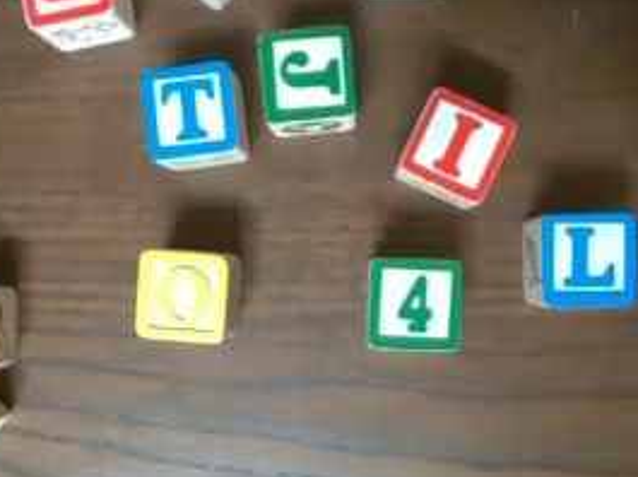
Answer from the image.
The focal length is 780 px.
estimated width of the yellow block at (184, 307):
33 millimeters
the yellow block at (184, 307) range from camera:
265 millimeters
